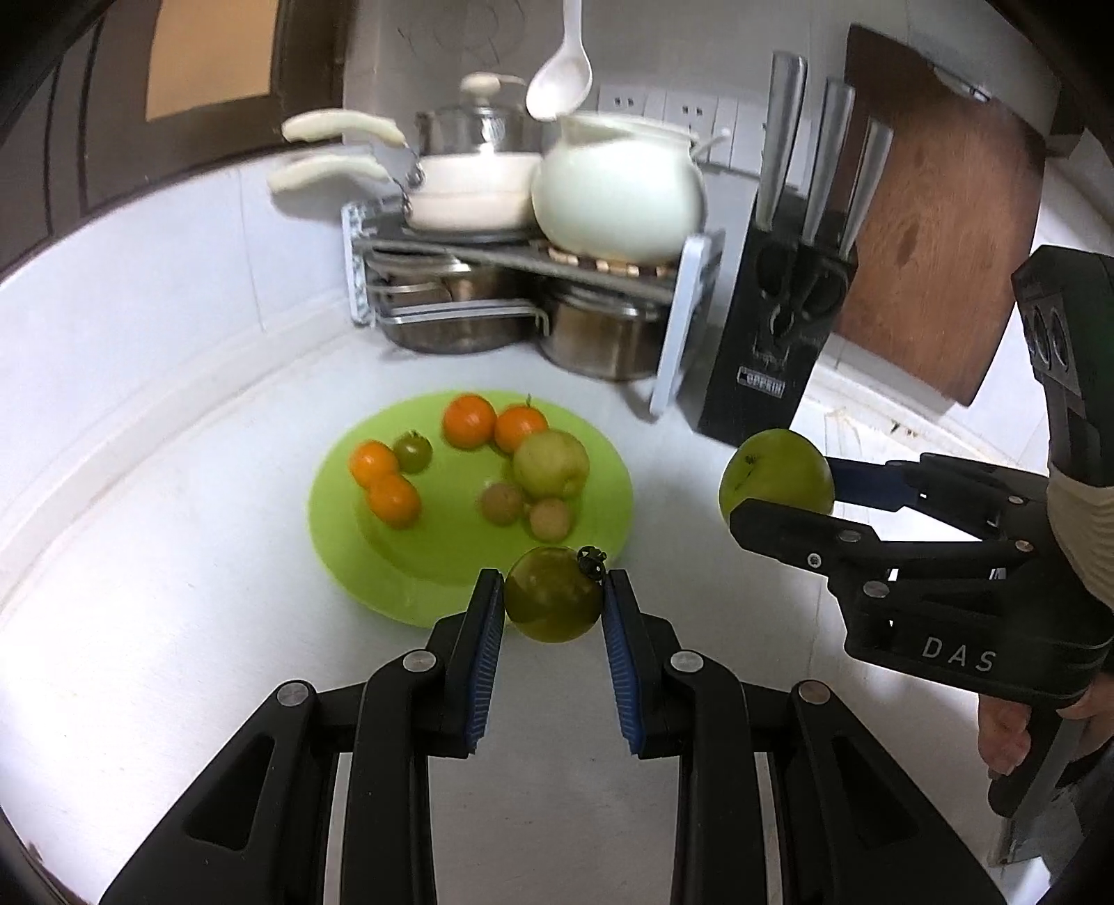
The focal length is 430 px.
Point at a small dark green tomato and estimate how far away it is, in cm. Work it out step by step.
Position in the image: (551, 598)
Edges: (521, 557), (580, 635)
Apparent size = √((580 − 521)² + (635 − 557)²) = 98 px
True size ≈ 2.7 cm
Depth = focal length × true size ÷ apparent size = 430 × 2.7 ÷ 98 = 11.8 cm
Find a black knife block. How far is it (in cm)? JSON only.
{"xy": [791, 287], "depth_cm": 25.4}
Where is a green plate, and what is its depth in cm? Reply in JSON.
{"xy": [416, 576], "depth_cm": 23.5}
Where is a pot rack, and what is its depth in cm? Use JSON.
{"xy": [369, 224], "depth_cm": 41.4}
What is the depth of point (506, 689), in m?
0.20
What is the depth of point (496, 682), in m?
0.20
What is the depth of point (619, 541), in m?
0.26
